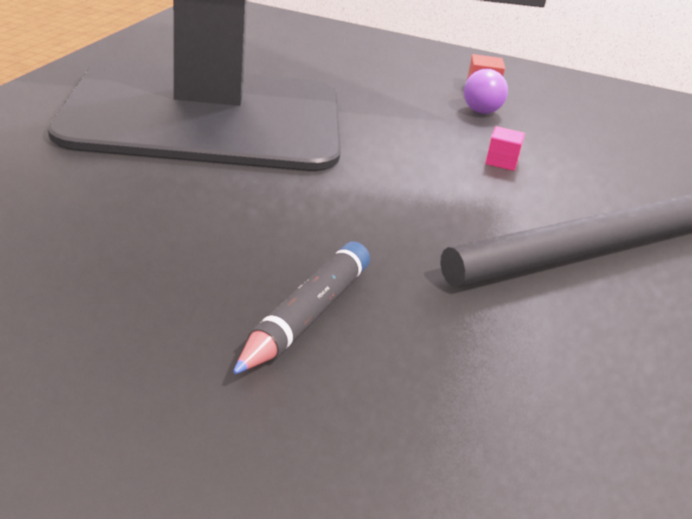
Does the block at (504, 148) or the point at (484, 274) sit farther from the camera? the block at (504, 148)
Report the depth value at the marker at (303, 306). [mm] 417 mm
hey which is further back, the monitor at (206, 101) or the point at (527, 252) the monitor at (206, 101)
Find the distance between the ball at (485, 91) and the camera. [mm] 703 mm
